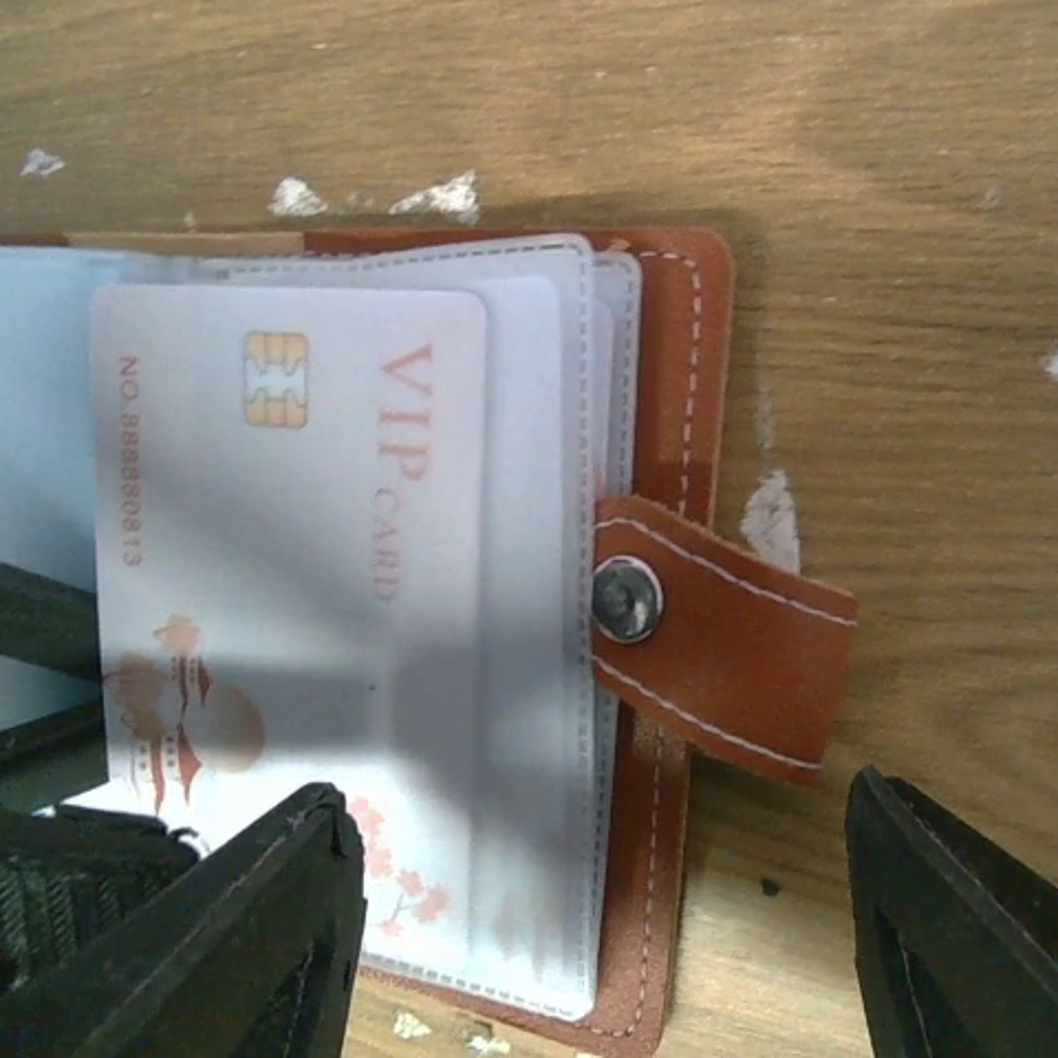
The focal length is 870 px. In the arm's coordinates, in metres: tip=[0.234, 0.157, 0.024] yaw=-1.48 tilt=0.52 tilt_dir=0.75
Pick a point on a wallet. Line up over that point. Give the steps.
Wallet: pixel (721, 649)
Going straight down, the gripper lands at: (628, 802)
Gap right in the image ~ 0.013 m
Gap up in the image ~ 0.020 m
Image right, in the arm's axes = (cos(yaw), sin(yaw)) = (cos(-1.48), sin(-1.48)) = (0.091, -0.996)
Image up, in the arm's axes = (-sin(yaw), cos(yaw)) = (0.996, 0.091)
Move = gap right * image right + gap up * image up = 0.013 * (0.091, -0.996) + 0.020 * (0.996, 0.091) = (0.021, -0.011) m
Goal = tip + move = (0.234, 0.157) + (0.021, -0.011) = (0.255, 0.146) m
Distance to move = sqrt(0.021**2 + (-0.011)**2) = 0.024 m
Lined up already (within 0.02 m)? 0.024 >= 0.02, so no
